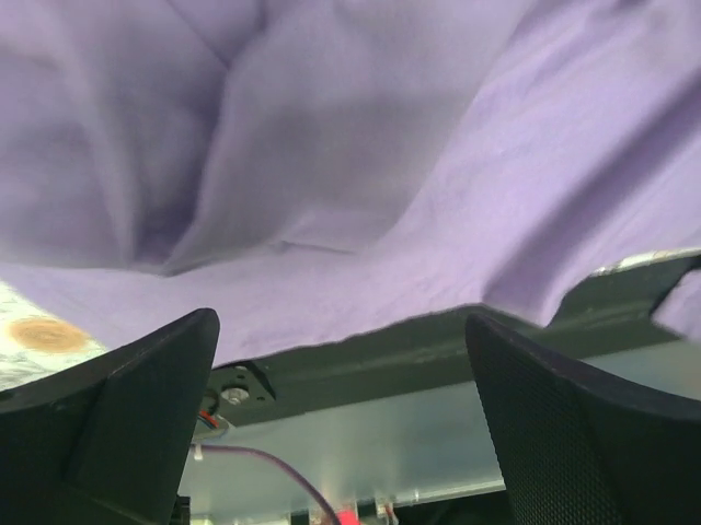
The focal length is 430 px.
From the camera, how far is the surface at [666, 387]?
Answer:
418 mm
Which of the two, the surface at [310, 424] or the surface at [531, 500], is further from the camera?
Answer:
the surface at [310, 424]
What's the straight distance from the surface at [204, 352] over to the surface at [562, 84]?
Answer:
164 mm
Say which is more distant from the camera: the surface at [204, 352] or the surface at [562, 84].
Answer:
the surface at [562, 84]
Let me know the depth of the surface at [211, 392].
Answer:
320 mm
Between the surface at [666, 387] and the surface at [310, 424], how far is it?
Answer:
351 mm
